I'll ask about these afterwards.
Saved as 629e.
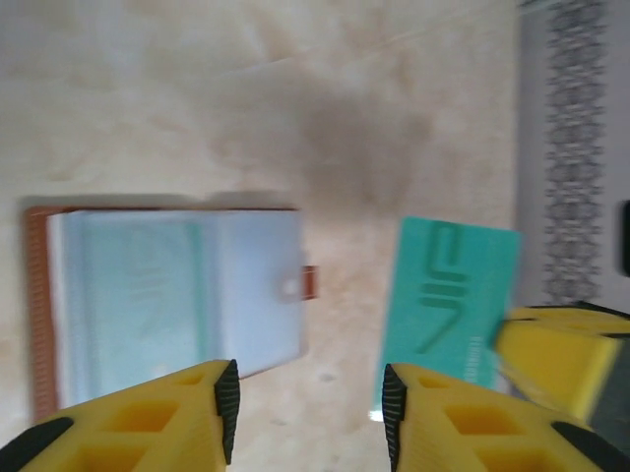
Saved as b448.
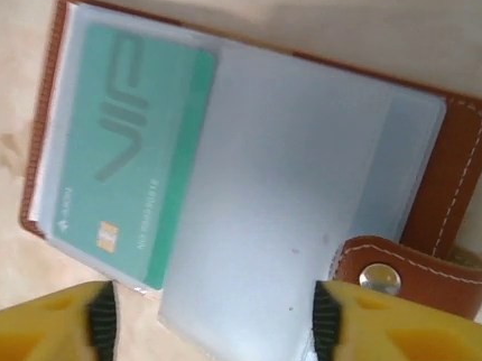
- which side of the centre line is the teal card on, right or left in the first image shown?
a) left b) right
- b) right
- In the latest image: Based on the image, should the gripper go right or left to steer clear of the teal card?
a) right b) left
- a) right
